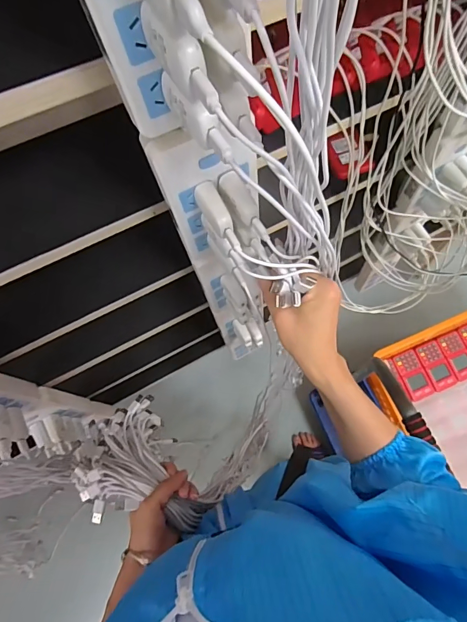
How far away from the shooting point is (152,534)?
50.3 centimetres

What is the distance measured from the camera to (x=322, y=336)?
40.1 cm

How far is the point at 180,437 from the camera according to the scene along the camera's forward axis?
1376mm

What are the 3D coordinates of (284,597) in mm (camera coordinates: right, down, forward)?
(30, 162, 229)

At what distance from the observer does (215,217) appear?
0.362m

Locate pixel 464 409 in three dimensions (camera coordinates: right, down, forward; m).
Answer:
(0.608, 0.257, 1.002)

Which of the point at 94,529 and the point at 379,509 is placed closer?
the point at 379,509

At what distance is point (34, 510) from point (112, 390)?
0.735 meters

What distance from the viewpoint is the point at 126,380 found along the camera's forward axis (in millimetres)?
907

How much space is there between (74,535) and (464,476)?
3.975 ft

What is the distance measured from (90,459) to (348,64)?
24.23 inches

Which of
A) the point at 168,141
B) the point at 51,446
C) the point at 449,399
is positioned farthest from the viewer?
the point at 449,399

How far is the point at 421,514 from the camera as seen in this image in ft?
0.868

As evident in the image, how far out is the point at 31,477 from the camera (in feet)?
1.770

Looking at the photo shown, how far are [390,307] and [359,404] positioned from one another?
21.72 inches

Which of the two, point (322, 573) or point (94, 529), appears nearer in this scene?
point (322, 573)

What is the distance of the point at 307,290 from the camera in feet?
1.318

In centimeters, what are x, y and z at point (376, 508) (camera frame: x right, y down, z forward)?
(10.3, 14.0, 27.9)

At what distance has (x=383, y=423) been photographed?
40.6 cm

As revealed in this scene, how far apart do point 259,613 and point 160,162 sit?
0.318m

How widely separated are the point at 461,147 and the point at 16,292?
27.01 inches

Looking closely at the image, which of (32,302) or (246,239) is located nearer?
(246,239)

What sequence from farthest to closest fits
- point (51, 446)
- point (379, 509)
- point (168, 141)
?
point (51, 446) → point (168, 141) → point (379, 509)
